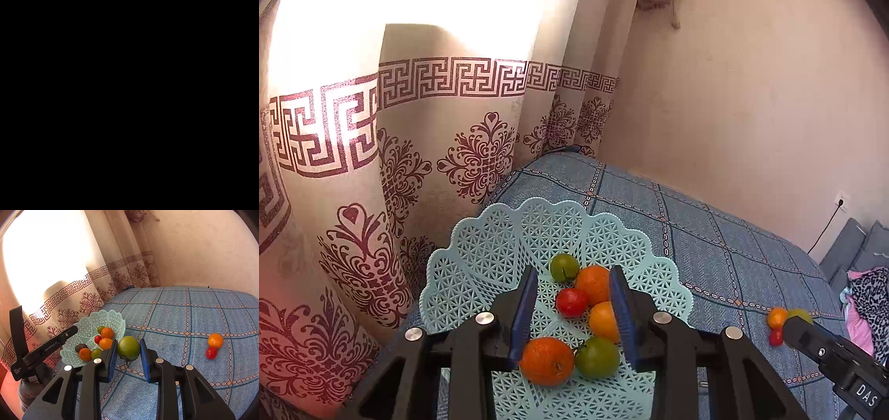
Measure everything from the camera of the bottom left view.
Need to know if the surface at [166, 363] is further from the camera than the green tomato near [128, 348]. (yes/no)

no

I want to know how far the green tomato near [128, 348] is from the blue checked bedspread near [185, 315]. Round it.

~25 centimetres

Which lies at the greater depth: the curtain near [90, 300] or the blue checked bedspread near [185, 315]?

the curtain

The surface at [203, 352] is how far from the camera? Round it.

~17 centimetres

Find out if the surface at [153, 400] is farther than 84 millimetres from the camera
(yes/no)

yes

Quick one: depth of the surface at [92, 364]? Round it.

~7 centimetres

